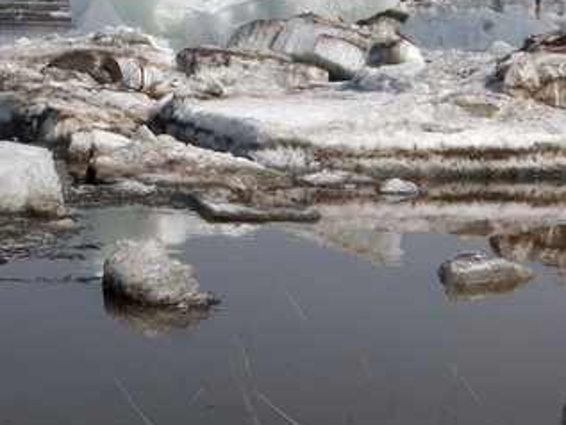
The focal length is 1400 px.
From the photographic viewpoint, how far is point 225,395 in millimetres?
4334

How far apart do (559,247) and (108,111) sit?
555 cm

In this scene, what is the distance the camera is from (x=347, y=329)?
5.28 m

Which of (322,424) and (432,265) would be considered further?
(432,265)

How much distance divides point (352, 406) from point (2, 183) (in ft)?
12.8

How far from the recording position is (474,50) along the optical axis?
16676mm

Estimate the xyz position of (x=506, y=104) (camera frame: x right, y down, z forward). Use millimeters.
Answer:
(1750, -851, 10881)

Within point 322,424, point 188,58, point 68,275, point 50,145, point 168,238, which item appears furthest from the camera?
point 188,58

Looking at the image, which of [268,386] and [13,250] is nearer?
[268,386]

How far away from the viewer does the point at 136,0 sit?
20105mm

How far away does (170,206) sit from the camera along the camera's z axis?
8459mm

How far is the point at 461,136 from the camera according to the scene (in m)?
10.3

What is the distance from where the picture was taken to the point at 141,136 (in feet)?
34.9

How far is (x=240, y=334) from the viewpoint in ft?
16.9

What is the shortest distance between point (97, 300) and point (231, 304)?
1.73ft

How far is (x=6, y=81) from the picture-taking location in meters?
13.6

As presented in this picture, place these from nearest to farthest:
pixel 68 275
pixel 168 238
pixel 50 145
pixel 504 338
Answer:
pixel 504 338 < pixel 68 275 < pixel 168 238 < pixel 50 145

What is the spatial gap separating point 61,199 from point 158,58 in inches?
305

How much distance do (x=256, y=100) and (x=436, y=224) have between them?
3.64 metres

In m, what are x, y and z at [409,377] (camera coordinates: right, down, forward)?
(0.42, 0.55, 4.58)

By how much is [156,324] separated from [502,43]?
1141 centimetres

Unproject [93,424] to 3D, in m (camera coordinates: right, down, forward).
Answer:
(-0.53, 0.60, 4.04)

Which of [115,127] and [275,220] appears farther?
[115,127]
